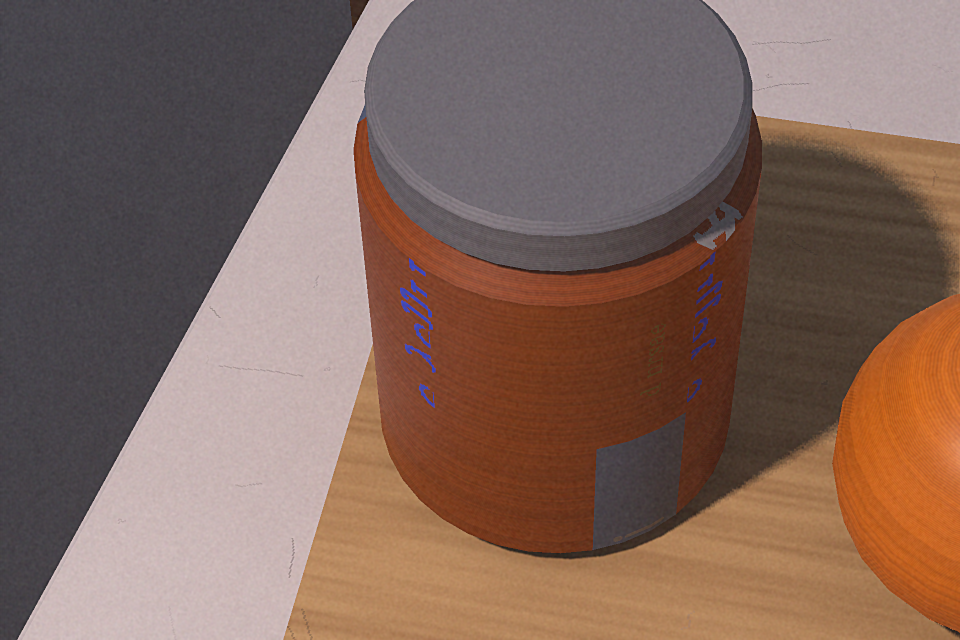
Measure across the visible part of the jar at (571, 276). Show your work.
Actual size ≈ 8.3 cm
Endpoints: (366, 276), (747, 276)
Size in pixels = 747 − 366 = 381 px
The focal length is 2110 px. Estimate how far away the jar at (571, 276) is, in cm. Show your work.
Depth = focal length × actual size / size in pixels = 2110 × 8.3 / 381 = 46.0 cm
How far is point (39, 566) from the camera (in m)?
0.938
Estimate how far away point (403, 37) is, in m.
0.444
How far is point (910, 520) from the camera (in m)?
0.450
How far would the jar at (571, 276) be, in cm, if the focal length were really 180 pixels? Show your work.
Depth = focal length × actual size / size in pixels = 180 × 8.3 / 381 = 3.9 cm
